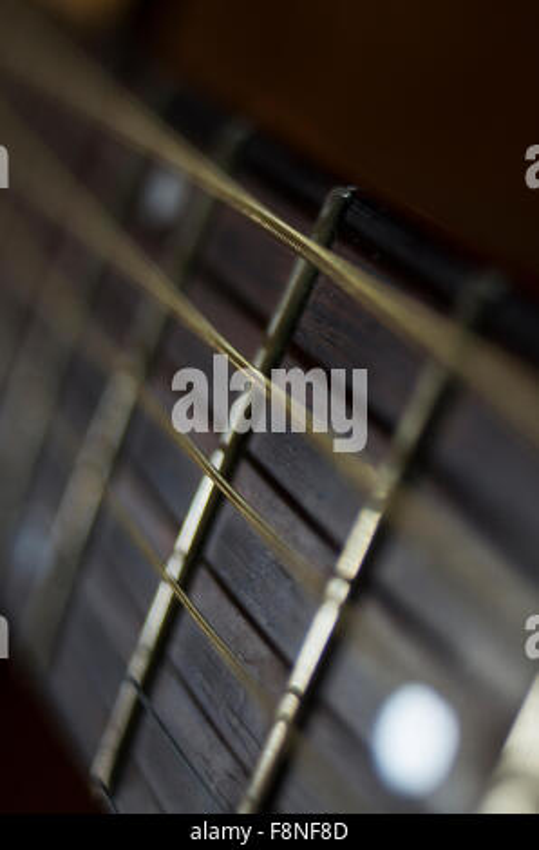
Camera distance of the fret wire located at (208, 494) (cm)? 12.0 cm
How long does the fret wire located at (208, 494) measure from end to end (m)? 0.048 m
